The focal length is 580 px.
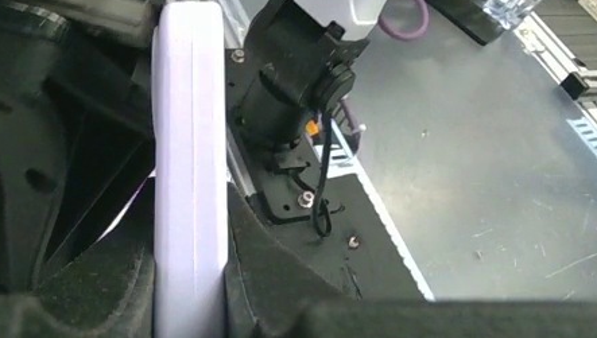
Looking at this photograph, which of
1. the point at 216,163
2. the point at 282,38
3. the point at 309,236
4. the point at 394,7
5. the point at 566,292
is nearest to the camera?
the point at 216,163

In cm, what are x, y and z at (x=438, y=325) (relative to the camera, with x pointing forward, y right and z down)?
(3.7, 0.8, 0.9)

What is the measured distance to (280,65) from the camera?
44.7 centimetres

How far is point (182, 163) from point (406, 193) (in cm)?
50.2

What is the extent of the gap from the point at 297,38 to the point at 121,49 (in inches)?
12.25

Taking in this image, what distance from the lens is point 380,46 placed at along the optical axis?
2.354 feet

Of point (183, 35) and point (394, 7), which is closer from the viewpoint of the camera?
point (183, 35)

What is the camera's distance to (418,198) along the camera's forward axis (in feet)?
1.914

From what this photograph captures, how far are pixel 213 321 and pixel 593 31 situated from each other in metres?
3.332

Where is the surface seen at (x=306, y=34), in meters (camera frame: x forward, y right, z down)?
(0.433, 0.005, -0.101)

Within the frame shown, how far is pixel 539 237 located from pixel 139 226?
0.580 meters

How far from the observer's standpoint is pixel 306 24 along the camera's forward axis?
432 mm

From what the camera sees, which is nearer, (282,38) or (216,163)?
(216,163)

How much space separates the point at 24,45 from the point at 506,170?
627mm

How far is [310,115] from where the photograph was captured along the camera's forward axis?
51.7cm

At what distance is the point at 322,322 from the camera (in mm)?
37

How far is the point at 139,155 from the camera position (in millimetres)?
184

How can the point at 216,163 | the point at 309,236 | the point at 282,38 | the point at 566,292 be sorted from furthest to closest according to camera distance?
the point at 566,292 → the point at 309,236 → the point at 282,38 → the point at 216,163

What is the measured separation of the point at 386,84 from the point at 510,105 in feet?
0.558

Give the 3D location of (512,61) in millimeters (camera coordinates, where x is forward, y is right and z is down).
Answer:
(816, 281, -146)

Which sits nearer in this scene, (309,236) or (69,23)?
(69,23)

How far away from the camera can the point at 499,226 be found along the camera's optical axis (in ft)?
1.986

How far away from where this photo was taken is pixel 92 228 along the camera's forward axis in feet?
0.598
